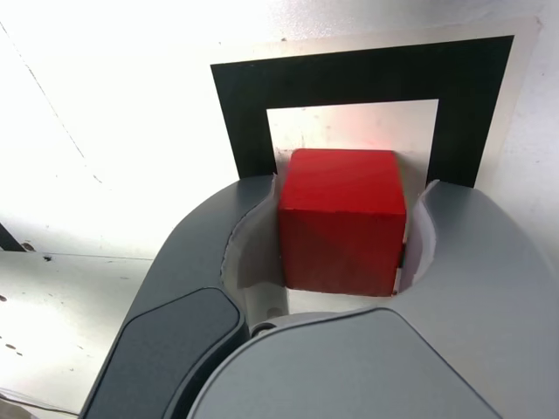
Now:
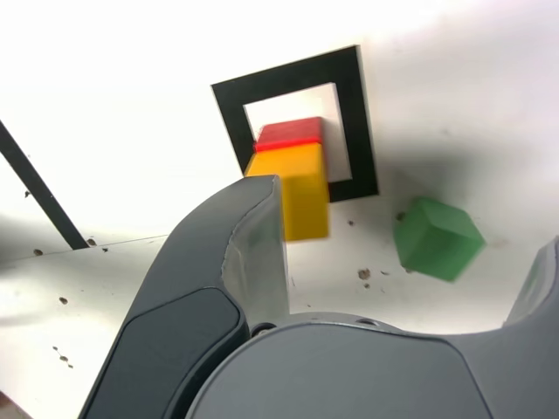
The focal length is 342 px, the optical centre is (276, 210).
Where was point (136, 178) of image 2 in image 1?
[85, 184]
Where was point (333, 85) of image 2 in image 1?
[436, 103]
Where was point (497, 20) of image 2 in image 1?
out of view
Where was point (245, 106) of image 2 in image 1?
[270, 113]
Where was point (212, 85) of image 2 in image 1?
[212, 66]
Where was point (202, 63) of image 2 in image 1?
[198, 21]
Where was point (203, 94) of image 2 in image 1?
[197, 79]
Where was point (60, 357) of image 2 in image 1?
[6, 345]
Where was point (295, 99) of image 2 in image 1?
[360, 116]
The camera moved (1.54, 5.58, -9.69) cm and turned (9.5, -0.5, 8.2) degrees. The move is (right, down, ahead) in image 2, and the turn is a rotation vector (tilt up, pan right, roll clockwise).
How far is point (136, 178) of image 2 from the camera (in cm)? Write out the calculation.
Match in image 1: (85, 184)
Lens distortion: small
Without the rotation = (85, 184) rotated by (-9.5, 0.5, -8.2) degrees = (90, 268)
Disparity in y = 268 - 178 = 90 px
Pixels from centre = 268 - 210 = 58 px
Depth = (focal length * move down - pixels from centre * move ahead) / disparity = (342 * 5.58 - 58 * (-9.69)) / 90 = (1908.36 - (-562.02)) / 90 = 2470.38 / 90 = 27.4 cm
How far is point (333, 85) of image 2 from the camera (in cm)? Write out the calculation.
Match in image 1: (436, 103)
Lens distortion: small
Without the rotation = (436, 103) rotated by (-9.5, 0.5, -8.2) degrees = (421, 141)
Disparity in x = 421 - 333 = 88 px
Pixels from centre = 421 - 276 = 145 px
Depth = (focal length * move right - pixels from centre * move ahead) / disparity = (342 * 1.54 - 145 * (-9.69)) / 88 = (526.68 - (-1405.05)) / 88 = 1931.73 / 88 = 22.0 cm
